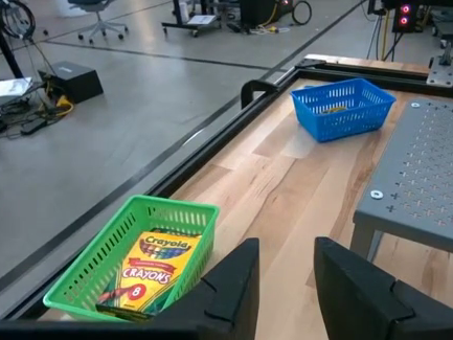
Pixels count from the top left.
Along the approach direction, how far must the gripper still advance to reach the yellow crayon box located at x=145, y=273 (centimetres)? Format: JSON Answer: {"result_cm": 19.4}
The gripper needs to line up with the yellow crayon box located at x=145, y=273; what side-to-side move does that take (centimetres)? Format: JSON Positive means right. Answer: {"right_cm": -12.2}
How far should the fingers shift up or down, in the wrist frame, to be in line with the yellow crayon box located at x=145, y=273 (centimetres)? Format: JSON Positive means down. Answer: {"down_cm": 13.9}
